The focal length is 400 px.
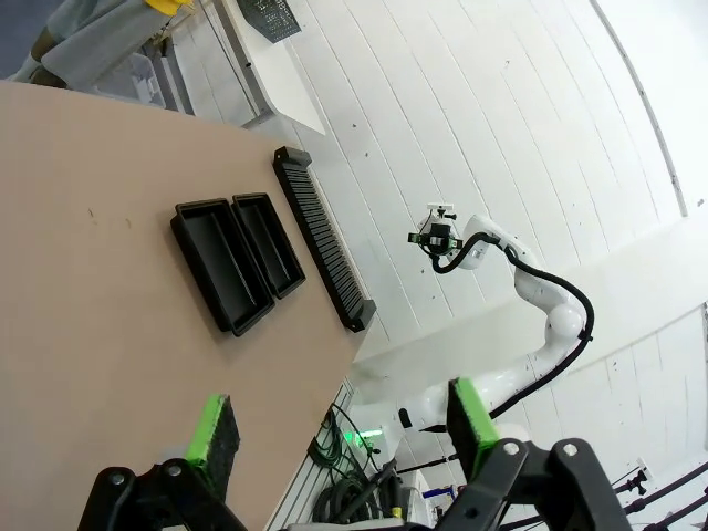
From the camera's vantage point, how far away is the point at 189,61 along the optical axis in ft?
7.019

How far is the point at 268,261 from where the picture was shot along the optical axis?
0.711 metres

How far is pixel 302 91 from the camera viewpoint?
1.573 meters

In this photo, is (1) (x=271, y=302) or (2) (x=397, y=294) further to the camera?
(2) (x=397, y=294)

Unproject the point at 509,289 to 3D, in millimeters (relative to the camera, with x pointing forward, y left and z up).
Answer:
(1983, -815, -96)

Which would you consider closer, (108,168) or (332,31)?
(108,168)

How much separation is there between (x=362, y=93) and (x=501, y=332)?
147.4cm

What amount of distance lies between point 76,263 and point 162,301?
12.1 cm

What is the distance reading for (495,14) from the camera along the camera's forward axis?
1718 mm

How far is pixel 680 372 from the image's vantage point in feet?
5.710

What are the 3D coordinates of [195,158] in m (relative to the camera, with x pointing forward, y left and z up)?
(0.607, 0.260, 0.184)

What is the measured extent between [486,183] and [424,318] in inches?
31.08

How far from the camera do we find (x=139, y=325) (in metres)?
0.383

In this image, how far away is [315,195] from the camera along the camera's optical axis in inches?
42.52

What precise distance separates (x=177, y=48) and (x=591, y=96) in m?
2.469

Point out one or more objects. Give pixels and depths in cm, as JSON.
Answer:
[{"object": "trays", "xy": [235, 260], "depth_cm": 60.6}]

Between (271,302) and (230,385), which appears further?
(271,302)

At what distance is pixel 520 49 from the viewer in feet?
5.662
